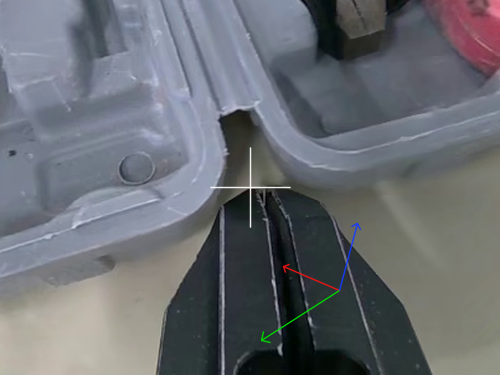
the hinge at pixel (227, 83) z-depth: 3.6 in
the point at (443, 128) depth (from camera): 3.4 in
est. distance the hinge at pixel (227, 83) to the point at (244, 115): 0.6 in
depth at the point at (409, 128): 3.4 in
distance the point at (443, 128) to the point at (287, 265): 1.5 in
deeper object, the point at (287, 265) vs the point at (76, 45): the point at (76, 45)
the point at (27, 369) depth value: 3.7 in
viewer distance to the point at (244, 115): 4.2 in
